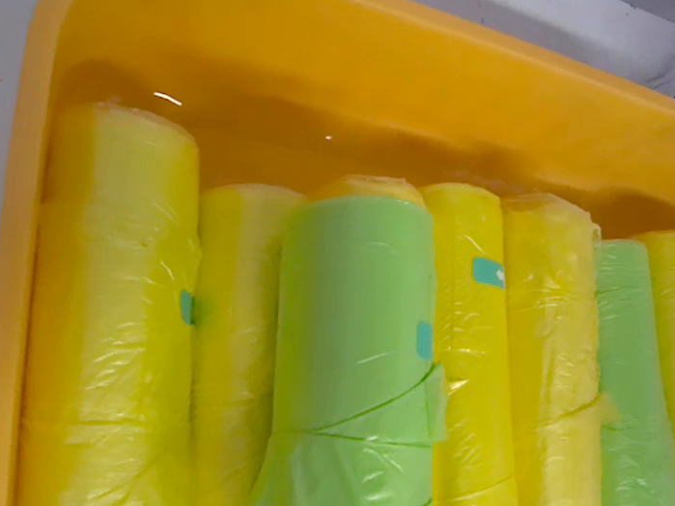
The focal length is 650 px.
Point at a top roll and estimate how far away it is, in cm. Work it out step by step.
Position in the image: (354, 447)
Opposite edges: (270, 425), (440, 435)
Size in pixels = sqrt((440 - 270)^2 + (435 - 425)^2) = 170 px
Physical size ≈ 4.9 cm
Depth = focal length * physical size / size in pixels = 650 * 4.9 / 170 = 18.7 cm
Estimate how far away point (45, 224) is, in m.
0.20
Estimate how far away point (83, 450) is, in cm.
18.5
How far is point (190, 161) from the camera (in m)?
0.22
